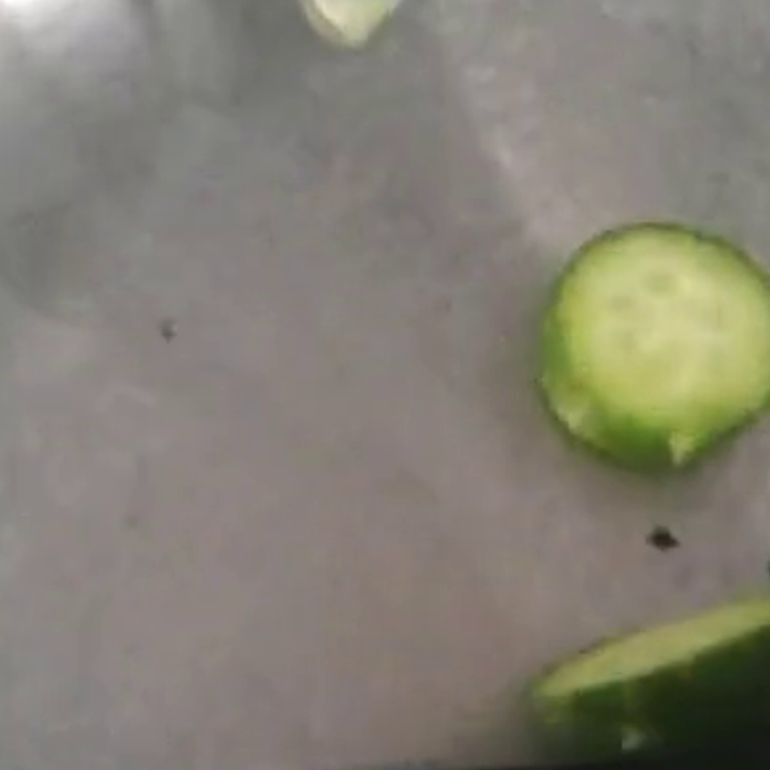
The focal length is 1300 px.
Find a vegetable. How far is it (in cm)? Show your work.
Position in the image: (668, 332)
Edge pixels: (553, 412), (760, 270)
Size in pixels = √((760 − 553)² + (412 − 270)²) = 251 px
Real size ≈ 2.9 cm
Distance from the camera = focal length × real size ÷ size in pixels = 1300 × 2.9 ÷ 251 = 15.0 cm
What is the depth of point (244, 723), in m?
0.126
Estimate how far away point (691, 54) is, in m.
0.164
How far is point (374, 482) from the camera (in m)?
0.137
